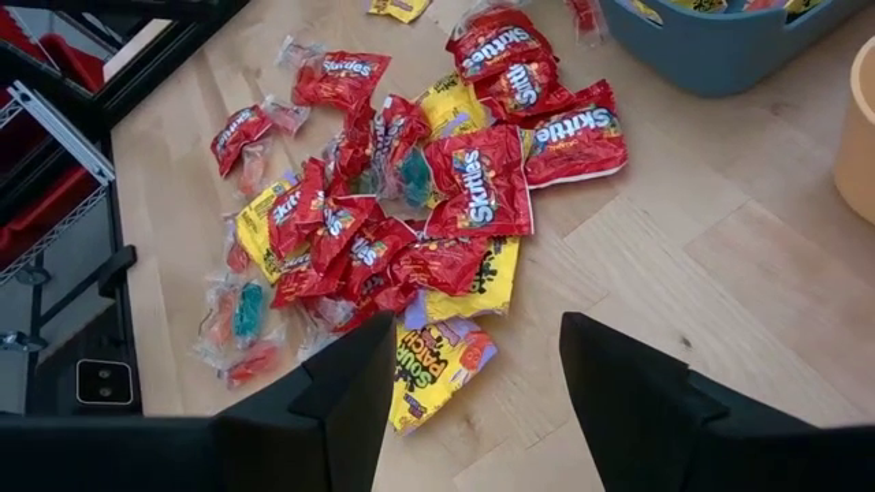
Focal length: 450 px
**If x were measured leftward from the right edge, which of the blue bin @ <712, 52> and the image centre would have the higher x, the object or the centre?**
the centre

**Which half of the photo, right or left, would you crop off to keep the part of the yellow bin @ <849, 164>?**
left

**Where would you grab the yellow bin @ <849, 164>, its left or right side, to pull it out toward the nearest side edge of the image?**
right

